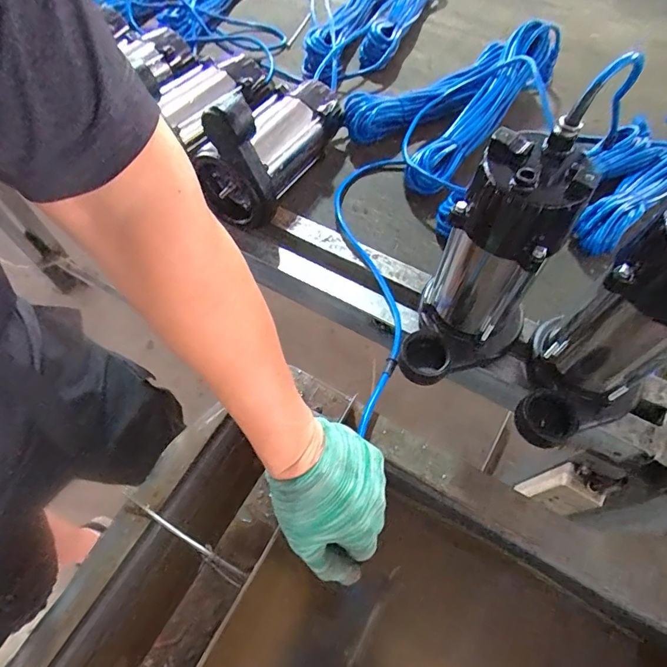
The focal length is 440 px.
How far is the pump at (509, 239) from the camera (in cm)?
42.1
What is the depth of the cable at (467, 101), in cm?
69.6
